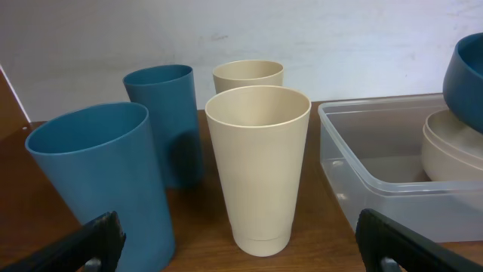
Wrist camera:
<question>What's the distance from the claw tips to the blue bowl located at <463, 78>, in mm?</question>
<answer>258 millimetres</answer>
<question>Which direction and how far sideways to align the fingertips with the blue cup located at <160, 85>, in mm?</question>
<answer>94 millimetres left</answer>
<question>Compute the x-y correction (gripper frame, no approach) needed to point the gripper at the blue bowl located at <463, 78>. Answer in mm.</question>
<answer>205 millimetres right, then 22 millimetres up</answer>
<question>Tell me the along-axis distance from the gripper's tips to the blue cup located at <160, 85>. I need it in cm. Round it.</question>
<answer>21 centimetres</answer>
